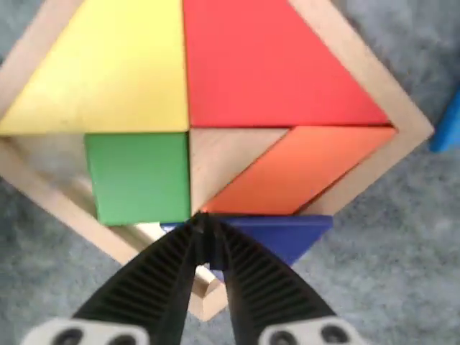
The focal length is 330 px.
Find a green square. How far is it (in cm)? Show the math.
Location: (137, 176)
Endpoints: (91, 180), (189, 177)
Size in the image = sqrt((189 - 91)^2 + (180 - 177)^2) = 98 px
Physical size: about 3.6 cm
Depth = focal length * physical size / size in the image = 330 * 3.6 / 98 = 12.1 cm
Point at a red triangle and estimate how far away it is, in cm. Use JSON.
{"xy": [266, 65], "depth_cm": 10.5}
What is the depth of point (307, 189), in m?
0.121
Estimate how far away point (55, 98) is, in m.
0.112
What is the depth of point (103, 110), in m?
0.112
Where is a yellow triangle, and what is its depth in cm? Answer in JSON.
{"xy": [123, 80], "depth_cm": 10.8}
